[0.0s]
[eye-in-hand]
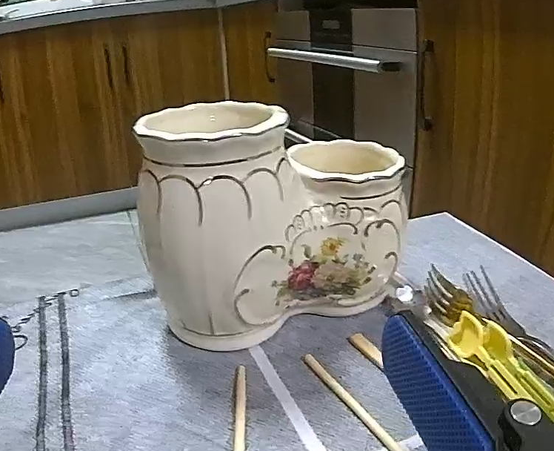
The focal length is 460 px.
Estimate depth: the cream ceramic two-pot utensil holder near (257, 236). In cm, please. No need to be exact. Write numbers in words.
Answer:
twenty-three centimetres
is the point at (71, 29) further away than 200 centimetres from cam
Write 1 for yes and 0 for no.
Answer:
0
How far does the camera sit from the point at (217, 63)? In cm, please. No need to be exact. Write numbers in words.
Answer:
one hundred sixty-four centimetres
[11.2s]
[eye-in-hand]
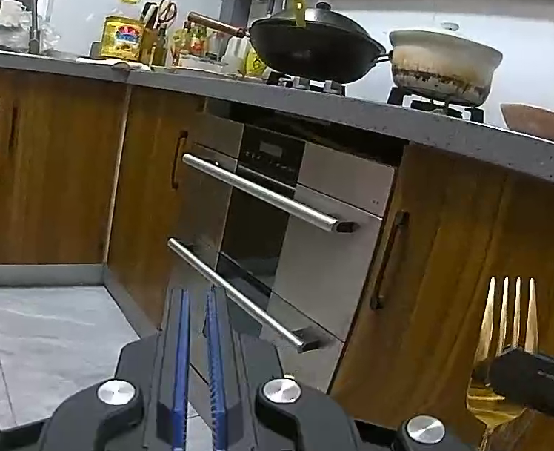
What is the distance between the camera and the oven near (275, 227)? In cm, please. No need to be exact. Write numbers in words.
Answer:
eighty-five centimetres
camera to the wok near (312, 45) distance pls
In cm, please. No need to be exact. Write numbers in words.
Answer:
one hundred five centimetres
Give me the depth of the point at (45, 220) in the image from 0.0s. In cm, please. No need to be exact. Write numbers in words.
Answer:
one hundred fifty-eight centimetres
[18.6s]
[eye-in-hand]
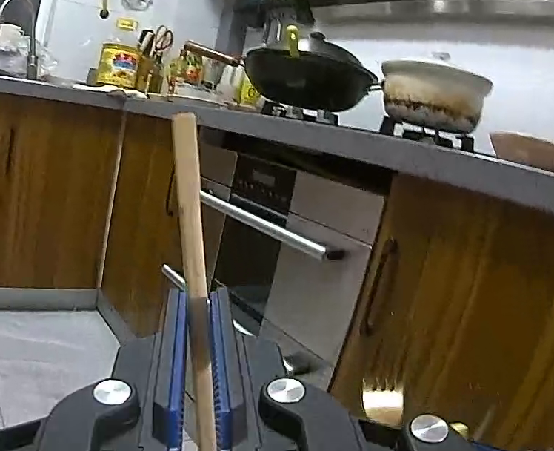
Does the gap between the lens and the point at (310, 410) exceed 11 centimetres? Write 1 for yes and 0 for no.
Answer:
0
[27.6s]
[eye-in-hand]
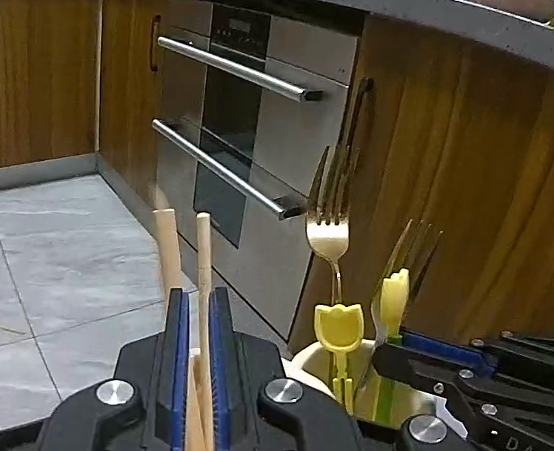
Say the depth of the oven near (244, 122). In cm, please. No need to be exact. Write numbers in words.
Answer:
eighty-seven centimetres
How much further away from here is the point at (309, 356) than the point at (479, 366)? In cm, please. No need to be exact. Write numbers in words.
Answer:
three centimetres
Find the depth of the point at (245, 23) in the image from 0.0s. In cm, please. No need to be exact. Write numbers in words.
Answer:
one hundred thirty-seven centimetres
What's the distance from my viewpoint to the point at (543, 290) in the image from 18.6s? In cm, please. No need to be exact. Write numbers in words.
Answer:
forty-eight centimetres
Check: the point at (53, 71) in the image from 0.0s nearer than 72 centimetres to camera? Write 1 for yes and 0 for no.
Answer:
0
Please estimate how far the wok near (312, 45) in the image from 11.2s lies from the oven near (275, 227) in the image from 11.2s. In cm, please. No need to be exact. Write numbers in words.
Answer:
forty-nine centimetres
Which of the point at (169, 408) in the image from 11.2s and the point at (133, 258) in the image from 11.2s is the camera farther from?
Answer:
the point at (133, 258) in the image from 11.2s
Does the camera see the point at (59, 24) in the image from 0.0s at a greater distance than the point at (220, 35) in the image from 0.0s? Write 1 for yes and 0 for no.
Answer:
0
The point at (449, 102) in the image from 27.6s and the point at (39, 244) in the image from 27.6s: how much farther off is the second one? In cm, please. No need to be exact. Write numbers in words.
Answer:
sixty-six centimetres
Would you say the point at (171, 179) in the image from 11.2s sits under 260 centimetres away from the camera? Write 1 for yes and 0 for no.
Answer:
1
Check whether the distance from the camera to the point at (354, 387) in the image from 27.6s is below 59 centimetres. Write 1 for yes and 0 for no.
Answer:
1
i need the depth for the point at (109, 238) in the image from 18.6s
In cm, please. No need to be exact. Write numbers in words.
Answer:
one hundred fifty-one centimetres
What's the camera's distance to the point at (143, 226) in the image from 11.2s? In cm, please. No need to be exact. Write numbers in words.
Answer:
one hundred thirty-one centimetres
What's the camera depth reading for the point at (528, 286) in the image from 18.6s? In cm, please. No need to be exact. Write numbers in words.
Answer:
forty-nine centimetres
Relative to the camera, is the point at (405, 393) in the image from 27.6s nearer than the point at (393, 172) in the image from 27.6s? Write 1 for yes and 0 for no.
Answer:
1
